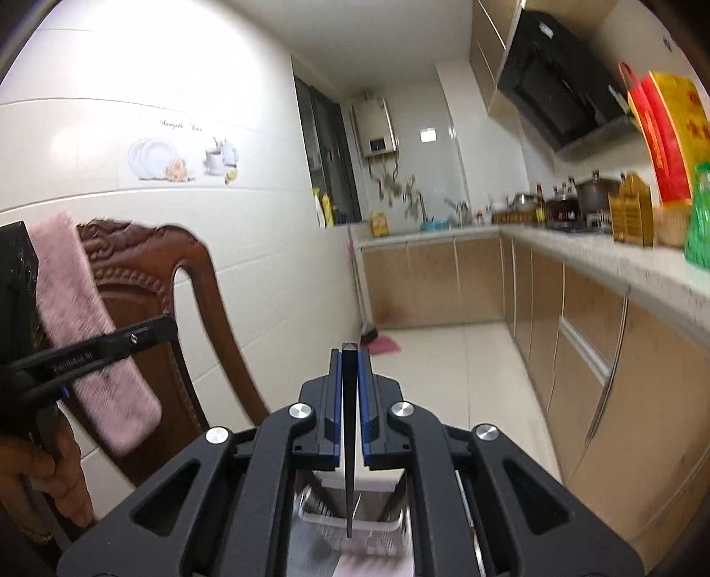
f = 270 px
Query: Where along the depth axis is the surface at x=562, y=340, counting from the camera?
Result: The camera's distance to the surface at x=562, y=340 comes out to 2.5 ft.
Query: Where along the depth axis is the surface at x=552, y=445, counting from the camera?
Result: The camera's distance to the surface at x=552, y=445 comes out to 2.4 ft.
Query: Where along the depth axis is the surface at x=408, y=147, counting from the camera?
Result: The camera's distance to the surface at x=408, y=147 comes out to 7.7 ft.
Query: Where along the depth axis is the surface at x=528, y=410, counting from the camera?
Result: The camera's distance to the surface at x=528, y=410 comes out to 3.3 ft.
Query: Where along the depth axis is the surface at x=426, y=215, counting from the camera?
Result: The camera's distance to the surface at x=426, y=215 comes out to 8.0 ft.
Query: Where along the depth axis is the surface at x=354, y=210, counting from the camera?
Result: The camera's distance to the surface at x=354, y=210 comes out to 8.4 ft.
